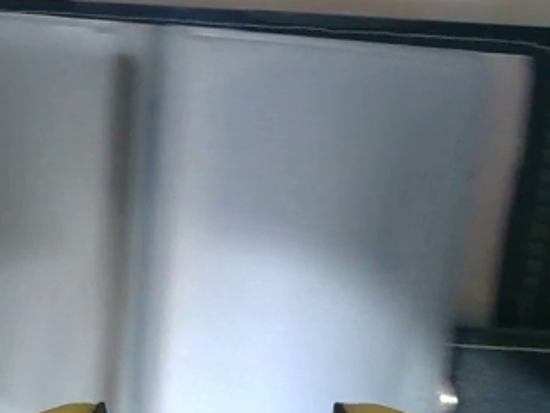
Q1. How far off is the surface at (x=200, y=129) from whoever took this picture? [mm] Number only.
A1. 132

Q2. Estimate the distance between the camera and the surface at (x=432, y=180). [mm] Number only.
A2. 113

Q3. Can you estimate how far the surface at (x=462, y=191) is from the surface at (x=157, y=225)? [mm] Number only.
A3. 59

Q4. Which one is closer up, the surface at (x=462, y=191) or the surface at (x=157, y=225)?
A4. surface at (x=462, y=191)

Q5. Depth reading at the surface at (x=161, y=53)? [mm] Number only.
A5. 133

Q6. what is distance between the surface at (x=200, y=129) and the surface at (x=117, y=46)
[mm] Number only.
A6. 25

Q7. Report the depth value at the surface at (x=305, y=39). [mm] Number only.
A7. 121

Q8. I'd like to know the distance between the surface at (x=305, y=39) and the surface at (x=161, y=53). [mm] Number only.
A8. 30

